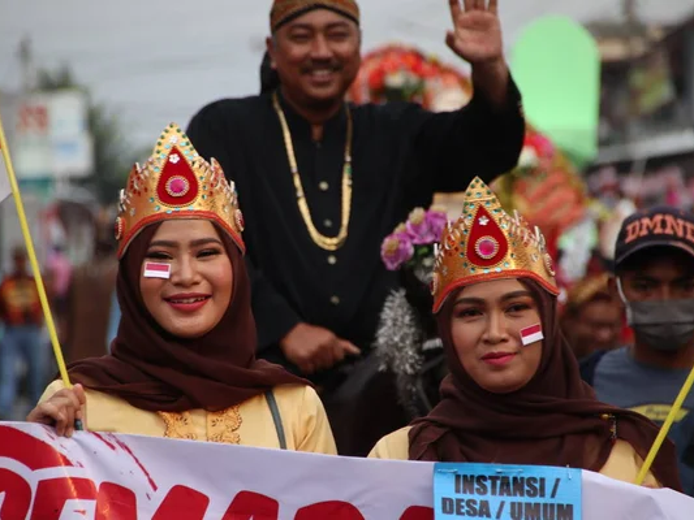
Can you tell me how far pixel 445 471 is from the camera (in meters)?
6.33

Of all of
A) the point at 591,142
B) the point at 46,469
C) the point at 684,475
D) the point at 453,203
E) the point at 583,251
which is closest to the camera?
the point at 46,469

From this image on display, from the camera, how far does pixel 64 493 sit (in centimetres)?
654

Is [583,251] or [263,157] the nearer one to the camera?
[263,157]

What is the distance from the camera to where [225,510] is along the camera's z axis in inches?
260

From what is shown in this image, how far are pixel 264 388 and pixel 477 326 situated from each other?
2.23ft

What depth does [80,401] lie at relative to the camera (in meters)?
6.60

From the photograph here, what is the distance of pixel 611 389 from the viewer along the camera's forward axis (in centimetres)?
885

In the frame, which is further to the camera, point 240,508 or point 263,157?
point 263,157

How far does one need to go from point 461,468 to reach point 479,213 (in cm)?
98

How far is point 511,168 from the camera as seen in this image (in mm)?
9508

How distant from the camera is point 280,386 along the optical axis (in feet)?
23.3

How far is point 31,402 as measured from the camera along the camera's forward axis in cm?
2754

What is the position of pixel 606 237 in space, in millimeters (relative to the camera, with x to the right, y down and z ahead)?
(1968, -173, 18147)

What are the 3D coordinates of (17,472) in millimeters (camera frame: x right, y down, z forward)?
(-904, 584, 6549)

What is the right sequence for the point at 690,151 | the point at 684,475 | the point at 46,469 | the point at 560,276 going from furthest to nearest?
1. the point at 690,151
2. the point at 560,276
3. the point at 684,475
4. the point at 46,469

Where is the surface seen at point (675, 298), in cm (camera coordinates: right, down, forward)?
(123, 14, 896)

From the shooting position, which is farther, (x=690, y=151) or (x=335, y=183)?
(x=690, y=151)

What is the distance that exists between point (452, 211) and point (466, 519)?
559cm

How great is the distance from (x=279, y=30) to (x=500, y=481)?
3.57 meters

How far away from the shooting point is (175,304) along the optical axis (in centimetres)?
703

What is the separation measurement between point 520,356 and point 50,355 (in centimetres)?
2848

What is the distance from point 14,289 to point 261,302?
18.3 meters
